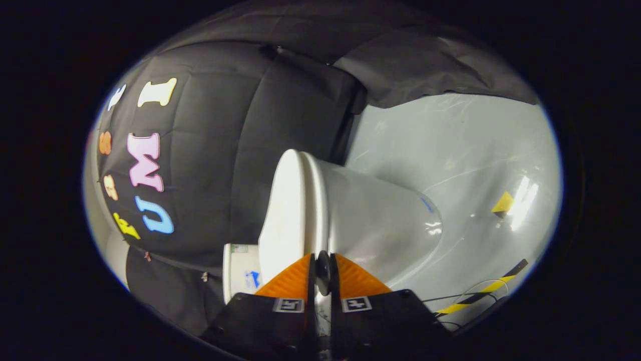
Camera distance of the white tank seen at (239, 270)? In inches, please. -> 18.7in
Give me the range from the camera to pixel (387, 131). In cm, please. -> 49.1cm
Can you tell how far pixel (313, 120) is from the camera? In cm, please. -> 79.9cm
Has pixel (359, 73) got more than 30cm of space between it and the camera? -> yes
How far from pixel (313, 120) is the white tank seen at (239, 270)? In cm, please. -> 88.7cm
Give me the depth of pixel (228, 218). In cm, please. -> 84.9cm
